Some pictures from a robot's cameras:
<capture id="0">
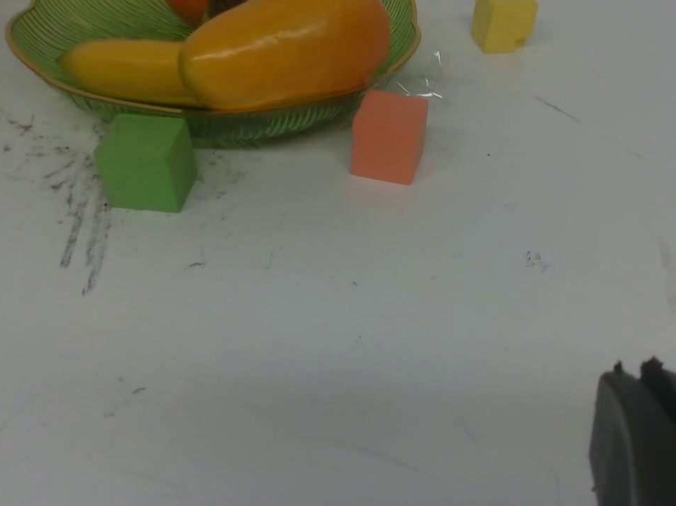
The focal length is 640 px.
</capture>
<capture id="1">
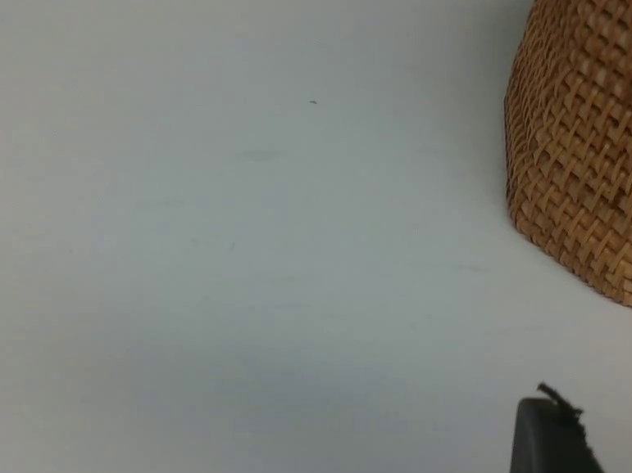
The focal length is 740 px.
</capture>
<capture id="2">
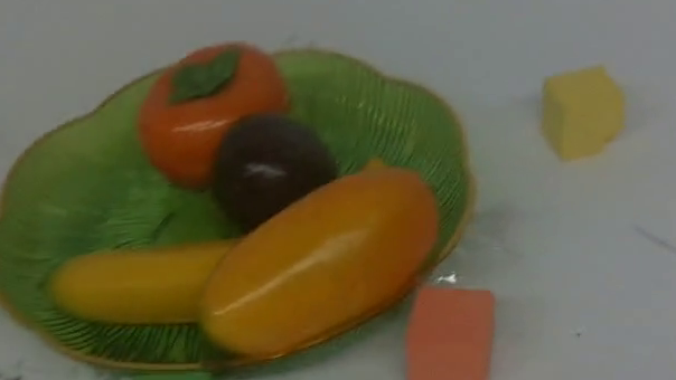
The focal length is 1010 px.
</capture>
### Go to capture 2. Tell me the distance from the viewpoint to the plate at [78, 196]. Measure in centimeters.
55.9 centimeters

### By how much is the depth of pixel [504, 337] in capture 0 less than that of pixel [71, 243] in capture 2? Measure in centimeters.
27.1 centimeters

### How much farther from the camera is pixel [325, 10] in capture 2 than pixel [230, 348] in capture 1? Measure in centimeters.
49.0 centimeters

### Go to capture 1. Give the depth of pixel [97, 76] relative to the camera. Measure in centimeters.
35.6 centimeters

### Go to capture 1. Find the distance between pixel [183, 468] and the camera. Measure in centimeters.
21.3 centimeters

